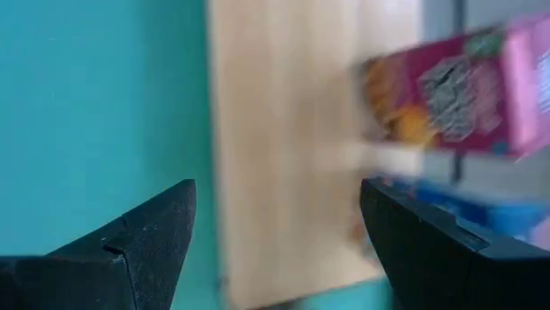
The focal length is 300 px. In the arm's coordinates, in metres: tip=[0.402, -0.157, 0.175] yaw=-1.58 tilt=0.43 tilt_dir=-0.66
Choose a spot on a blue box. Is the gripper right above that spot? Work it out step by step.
Blue box: at (486, 215)
Where the gripper would land: (229, 167)
Offset right in the image ~ 0.119 m
Offset up in the image ~ -0.018 m
Image right, in the arm's axes = (cos(yaw), sin(yaw)) = (cos(-1.58), sin(-1.58)) = (-0.009, -1.000)
Image up, in the arm's axes = (-sin(yaw), cos(yaw)) = (1.000, -0.009)
Move = offset right * image right + offset up * image up = 0.119 * (-0.009, -1.000) + (-0.018) * (1.000, -0.009) = (-0.019, -0.119) m
Goal = tip + move = (0.402, -0.157) + (-0.019, -0.119) = (0.383, -0.276) m
Distance to move = sqrt((-0.019)**2 + (-0.119)**2) = 0.121 m
Lined up (within 0.02 m)? 0.121 >= 0.02, so no
